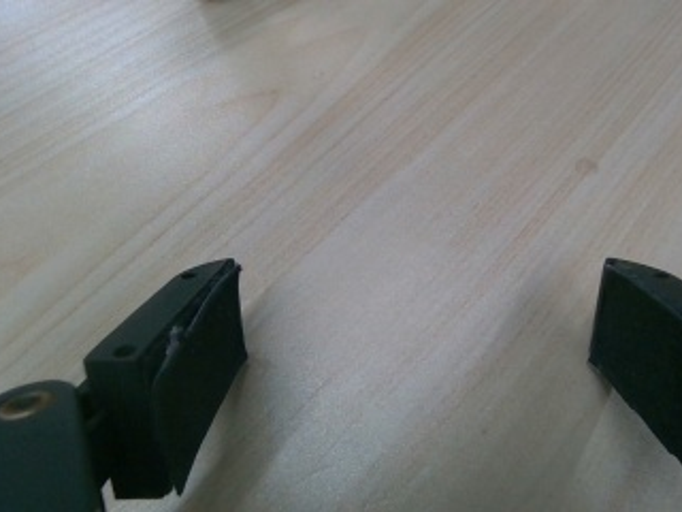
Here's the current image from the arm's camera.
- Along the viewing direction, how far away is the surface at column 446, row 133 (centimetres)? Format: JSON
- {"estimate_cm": 13.6}
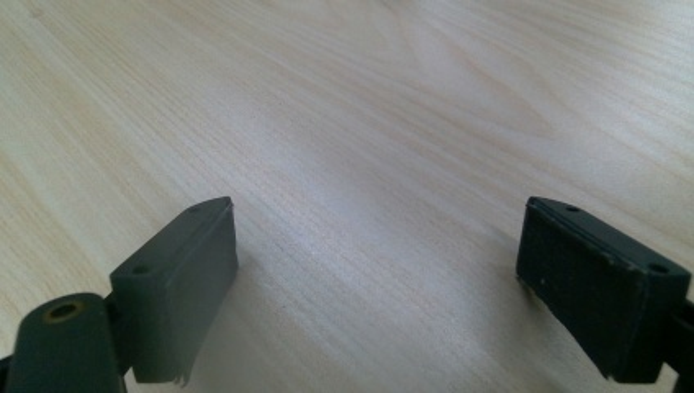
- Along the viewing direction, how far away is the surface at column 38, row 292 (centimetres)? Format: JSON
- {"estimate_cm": 10.0}
